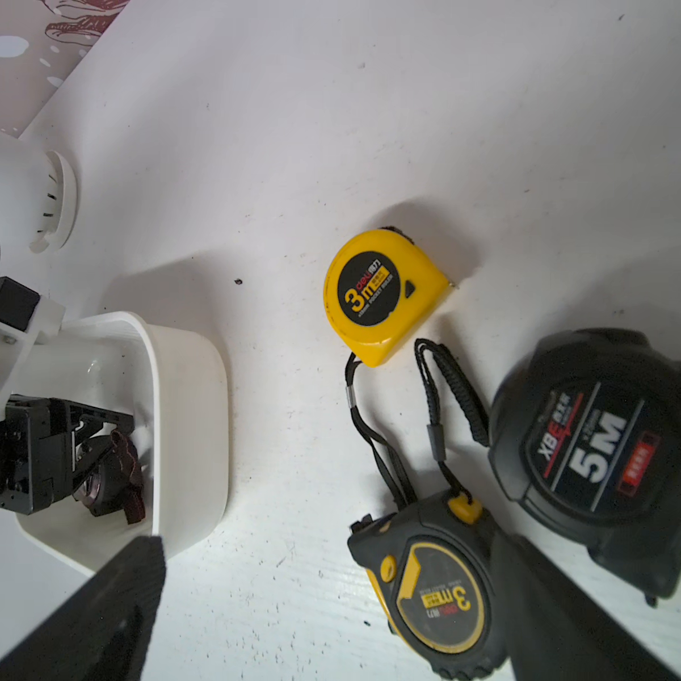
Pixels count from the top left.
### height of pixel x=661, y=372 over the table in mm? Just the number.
38

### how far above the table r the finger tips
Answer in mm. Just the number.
114

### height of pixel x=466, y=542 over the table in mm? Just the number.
33

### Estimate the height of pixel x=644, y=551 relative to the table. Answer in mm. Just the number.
38

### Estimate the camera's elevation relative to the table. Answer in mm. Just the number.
195

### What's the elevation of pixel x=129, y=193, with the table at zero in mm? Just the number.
0

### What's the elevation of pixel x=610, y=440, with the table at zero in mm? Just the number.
40

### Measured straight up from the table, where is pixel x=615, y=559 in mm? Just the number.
37

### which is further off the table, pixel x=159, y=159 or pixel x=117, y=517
pixel x=117, y=517

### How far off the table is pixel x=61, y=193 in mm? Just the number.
17

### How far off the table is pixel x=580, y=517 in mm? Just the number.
40

